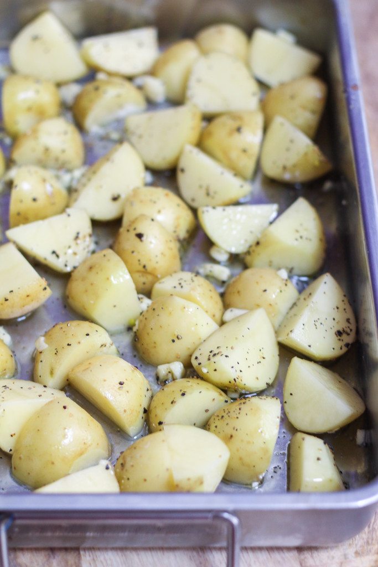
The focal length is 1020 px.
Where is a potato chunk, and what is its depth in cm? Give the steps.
Location: (248, 435)
Edge pixels: (242, 483), (252, 398)
Size in pixels = √((252 - 242)² + (483 - 398)²) = 86 px
Real size ≈ 3.8 cm
Depth = focal length · real size / size in pixels = 1020 · 3.8 / 86 = 45.1 cm
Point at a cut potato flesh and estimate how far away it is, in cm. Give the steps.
Location: (319, 322)
Edge pixels: (305, 355), (336, 281)
Size in pixels = √((336 - 305)² + (355 - 281)²) = 80 px
Real size ≈ 4.0 cm
Depth = focal length · real size / size in pixels = 1020 · 4.0 / 80 = 51.0 cm
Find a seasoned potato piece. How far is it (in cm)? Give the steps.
Location: (57, 444)
Edge pixels: (12, 470), (96, 421)
Size in pixels = √((96 - 12)² + (470 - 421)²) = 97 px
Real size ≈ 4.3 cm
Depth = focal length · real size / size in pixels = 1020 · 4.3 / 97 = 45.2 cm
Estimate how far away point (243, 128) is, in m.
0.584
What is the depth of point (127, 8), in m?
0.662
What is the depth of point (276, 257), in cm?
54.5
